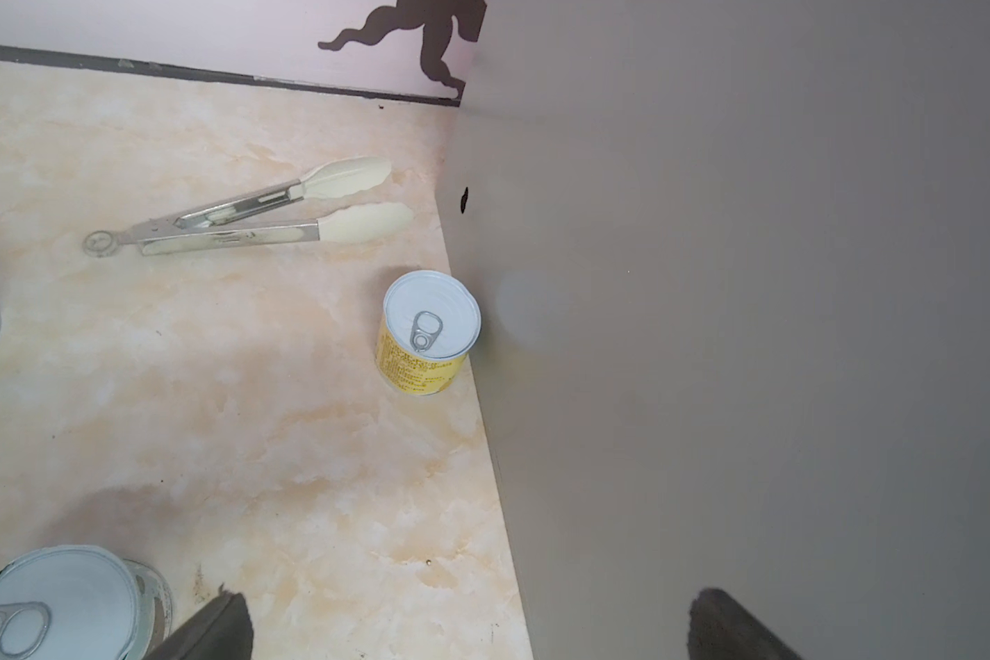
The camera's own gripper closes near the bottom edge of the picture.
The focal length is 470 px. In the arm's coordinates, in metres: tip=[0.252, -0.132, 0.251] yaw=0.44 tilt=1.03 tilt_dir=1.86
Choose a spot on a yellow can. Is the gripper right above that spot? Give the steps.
Yellow can: at (432, 313)
Spot straight below the gripper: (367, 649)
Error right in the image ≈ 0.024 m
Error up in the image ≈ 0.203 m
Image right, in the arm's axes = (cos(yaw), sin(yaw)) = (cos(0.44), sin(0.44)) = (0.905, 0.426)
Image up, in the arm's axes = (-sin(yaw), cos(yaw)) = (-0.426, 0.905)
Move = error right * image right + error up * image up = 0.024 * (0.905, 0.426) + 0.203 * (-0.426, 0.905) = (-0.065, 0.194) m
New position = tip + move = (0.252, -0.132) + (-0.065, 0.194) = (0.187, 0.062) m
Distance to move = sqrt((-0.065)^2 + 0.194^2) = 0.205 m
Lined up (within 0.02 m)? 0.205 >= 0.02, so no
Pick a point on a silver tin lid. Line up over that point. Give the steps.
Silver tin lid: at (38, 643)
Spot straight below the gripper: (367, 649)
Error right in the image ≈ -0.150 m
Error up in the image ≈ 0.002 m
Image right, in the arm's axes = (cos(yaw), sin(yaw)) = (cos(0.44), sin(0.44)) = (0.905, 0.426)
Image up, in the arm's axes = (-sin(yaw), cos(yaw)) = (-0.426, 0.905)
Move = error right * image right + error up * image up = -0.150 * (0.905, 0.426) + 0.002 * (-0.426, 0.905) = (-0.137, -0.062) m
New position = tip + move = (0.252, -0.132) + (-0.137, -0.062) = (0.115, -0.194) m
Distance to move = sqrt((-0.137)^2 + (-0.062)^2) = 0.150 m
Lined up to begin with (within 0.02 m)? 0.150 >= 0.02, so no
